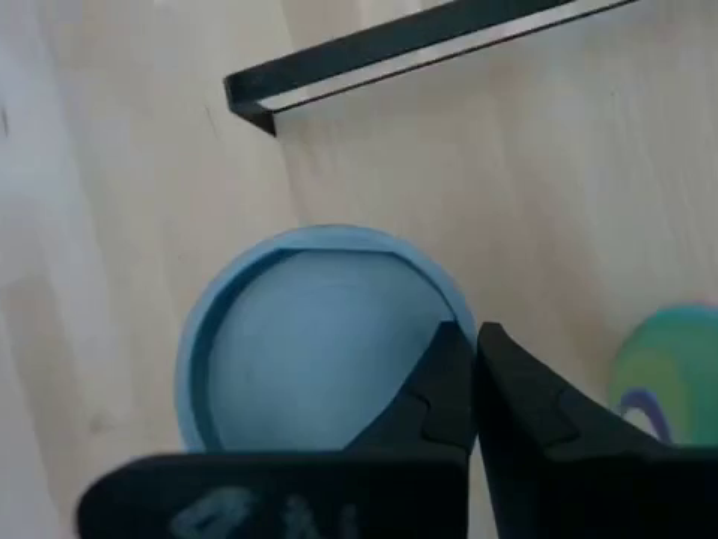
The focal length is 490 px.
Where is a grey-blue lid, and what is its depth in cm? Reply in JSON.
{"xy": [316, 316], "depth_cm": 11.0}
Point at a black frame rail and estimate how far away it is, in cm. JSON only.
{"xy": [349, 54], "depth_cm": 14.2}
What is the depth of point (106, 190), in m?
0.35
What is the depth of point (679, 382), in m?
0.13
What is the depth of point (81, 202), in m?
0.35
